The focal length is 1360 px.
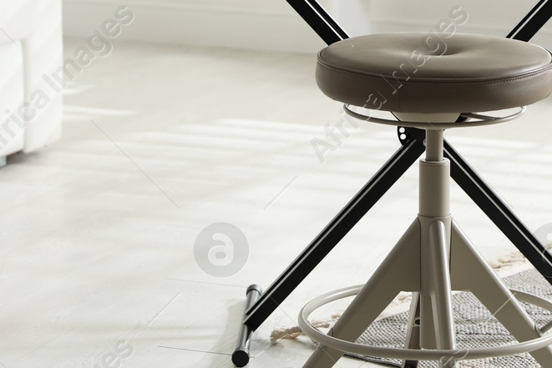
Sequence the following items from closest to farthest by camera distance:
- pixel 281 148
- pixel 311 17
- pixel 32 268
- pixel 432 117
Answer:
pixel 432 117 < pixel 311 17 < pixel 32 268 < pixel 281 148

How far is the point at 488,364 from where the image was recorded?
2378 mm

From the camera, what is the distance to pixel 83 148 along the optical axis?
378 centimetres

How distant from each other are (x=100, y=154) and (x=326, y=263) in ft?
3.41

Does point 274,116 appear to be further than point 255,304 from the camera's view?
Yes

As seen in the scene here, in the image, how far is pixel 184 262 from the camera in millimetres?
2929

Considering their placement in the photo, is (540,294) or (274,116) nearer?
(540,294)

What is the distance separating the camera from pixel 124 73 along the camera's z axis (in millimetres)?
4681

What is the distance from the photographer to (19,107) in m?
3.63

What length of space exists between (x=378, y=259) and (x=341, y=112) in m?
1.23

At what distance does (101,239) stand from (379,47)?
1172mm

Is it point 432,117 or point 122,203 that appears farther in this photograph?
point 122,203

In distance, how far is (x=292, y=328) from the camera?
2558 mm

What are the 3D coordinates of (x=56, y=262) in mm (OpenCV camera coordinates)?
(-462, 164, 2940)

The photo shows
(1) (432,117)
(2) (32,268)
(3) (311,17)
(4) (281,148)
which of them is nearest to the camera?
(1) (432,117)

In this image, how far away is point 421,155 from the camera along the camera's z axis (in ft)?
8.04

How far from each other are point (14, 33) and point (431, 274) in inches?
70.8

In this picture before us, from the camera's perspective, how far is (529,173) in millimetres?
3459

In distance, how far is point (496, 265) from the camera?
2.81 m

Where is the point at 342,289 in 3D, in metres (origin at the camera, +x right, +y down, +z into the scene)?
(0.12, 0.18, 2.41)

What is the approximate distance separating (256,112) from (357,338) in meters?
1.95

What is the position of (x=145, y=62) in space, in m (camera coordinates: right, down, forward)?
(-0.46, -0.43, 4.85)

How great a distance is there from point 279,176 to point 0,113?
29.0 inches
